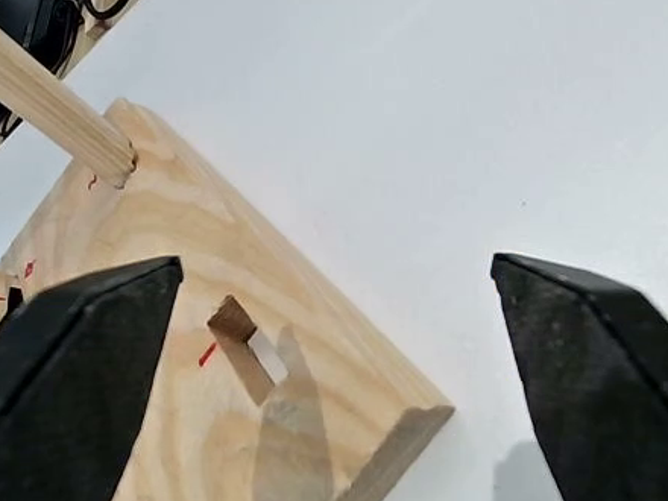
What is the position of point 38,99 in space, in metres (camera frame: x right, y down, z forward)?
(-0.118, -0.061, 0.184)

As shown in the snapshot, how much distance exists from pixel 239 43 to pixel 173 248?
0.440 ft

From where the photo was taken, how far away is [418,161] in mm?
153

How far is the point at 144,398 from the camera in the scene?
86 millimetres

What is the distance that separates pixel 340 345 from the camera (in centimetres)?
12.0

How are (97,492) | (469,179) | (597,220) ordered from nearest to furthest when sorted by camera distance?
(97,492), (597,220), (469,179)

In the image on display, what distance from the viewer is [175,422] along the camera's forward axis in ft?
0.466

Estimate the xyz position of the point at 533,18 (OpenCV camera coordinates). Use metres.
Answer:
(0.065, -0.075, 0.147)

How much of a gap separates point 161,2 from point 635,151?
0.335 m

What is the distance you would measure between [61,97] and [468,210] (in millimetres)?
170

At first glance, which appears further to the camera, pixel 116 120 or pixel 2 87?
pixel 116 120

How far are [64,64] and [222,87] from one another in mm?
296

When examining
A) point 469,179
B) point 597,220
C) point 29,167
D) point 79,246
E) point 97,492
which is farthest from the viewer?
point 29,167

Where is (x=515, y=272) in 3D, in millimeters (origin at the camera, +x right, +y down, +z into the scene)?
(34, 4, 88)

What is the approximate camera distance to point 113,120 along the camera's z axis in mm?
242

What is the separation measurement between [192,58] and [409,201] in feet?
0.627

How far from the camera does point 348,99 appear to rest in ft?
0.601

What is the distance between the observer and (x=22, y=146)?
0.387 meters

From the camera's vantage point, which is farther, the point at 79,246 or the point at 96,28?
the point at 96,28

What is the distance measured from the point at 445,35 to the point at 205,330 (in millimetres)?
134

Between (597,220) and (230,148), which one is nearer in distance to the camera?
(597,220)

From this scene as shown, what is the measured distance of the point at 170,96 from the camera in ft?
0.882

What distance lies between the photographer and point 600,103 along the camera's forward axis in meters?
0.126
